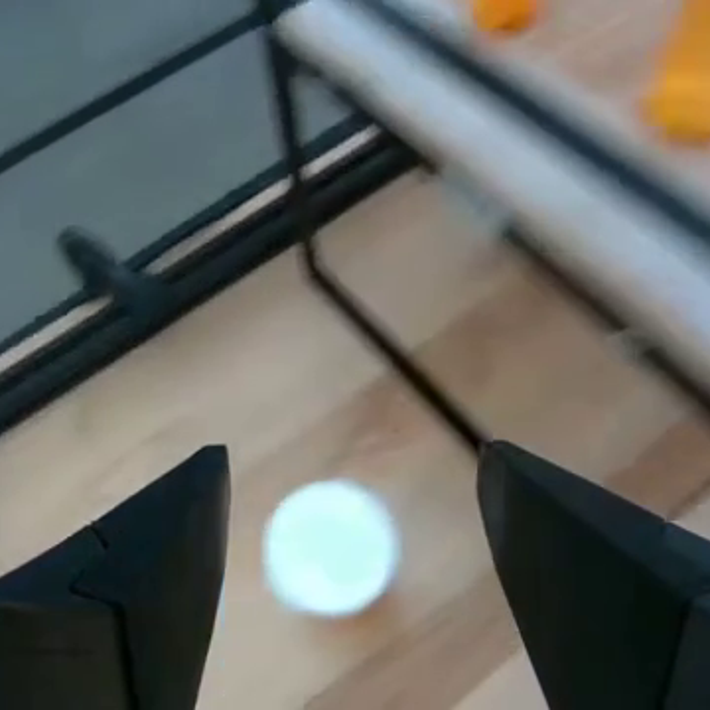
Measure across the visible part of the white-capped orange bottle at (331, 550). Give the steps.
True size ≈ 4.5 cm
Endpoints: (331, 480), (331, 616)
Size in the image = 616 - 480 = 136 px
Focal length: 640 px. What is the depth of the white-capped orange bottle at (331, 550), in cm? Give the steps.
Distance from the camera = focal length · true size / size in the image = 640 · 4.5 / 136 = 21.2 cm
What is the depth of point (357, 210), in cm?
37.6
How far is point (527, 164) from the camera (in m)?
0.185
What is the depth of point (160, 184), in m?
1.562
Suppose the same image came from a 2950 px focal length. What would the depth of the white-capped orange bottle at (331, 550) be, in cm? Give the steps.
Distance from the camera = focal length · true size / size in the image = 2950 · 4.5 / 136 = 97.6 cm
